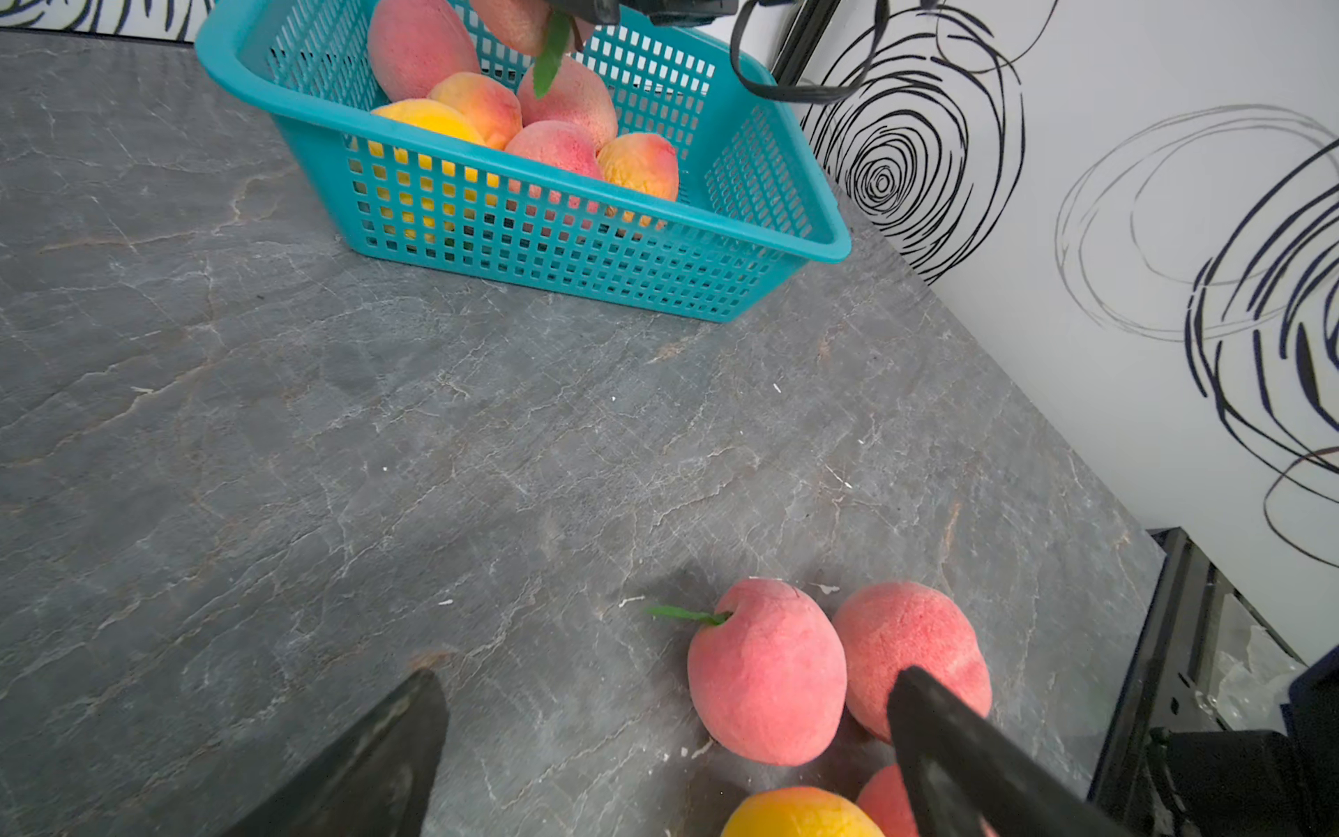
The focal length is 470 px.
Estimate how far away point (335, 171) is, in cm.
23.8
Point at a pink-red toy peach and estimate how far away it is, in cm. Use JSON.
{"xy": [420, 47], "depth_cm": 32.5}
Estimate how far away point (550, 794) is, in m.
0.200
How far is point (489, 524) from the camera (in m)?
0.246
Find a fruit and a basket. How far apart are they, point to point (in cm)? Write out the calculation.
Fruit: pixel (764, 664), depth ≈ 19.5 cm
Basket: pixel (429, 201), depth ≈ 26.3 cm
Difference across the image ≈ 27.3 cm
Depth difference = 26.3 − 19.5 = 6.8 cm
Distance = √(difference across the image² + depth difference²) = √(27.3² + 6.8²) = 28.1 cm
